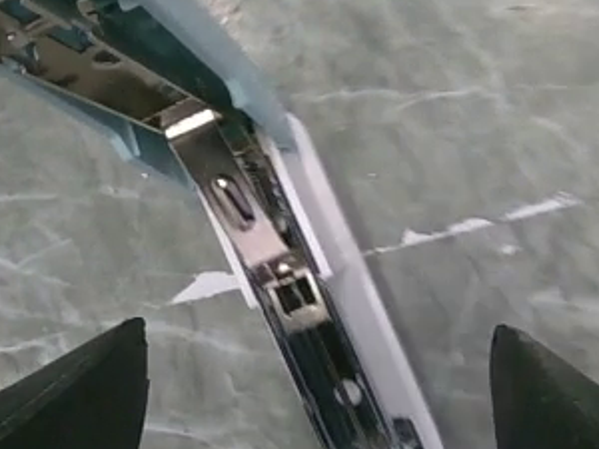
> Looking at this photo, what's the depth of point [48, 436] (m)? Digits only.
0.100
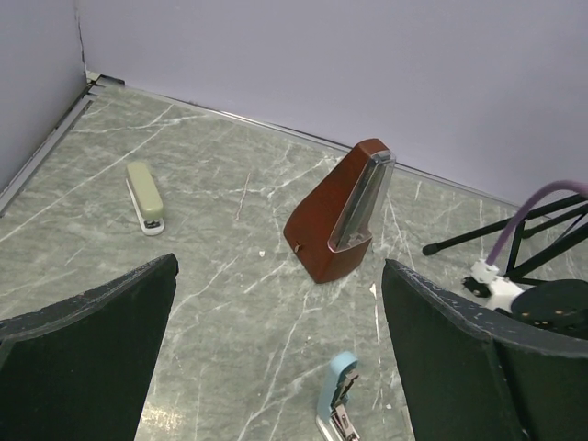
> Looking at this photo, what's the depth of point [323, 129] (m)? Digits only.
0.722
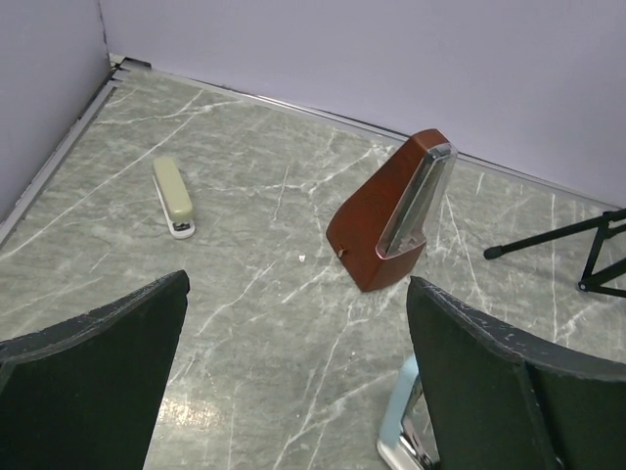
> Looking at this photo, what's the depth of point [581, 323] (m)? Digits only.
0.562
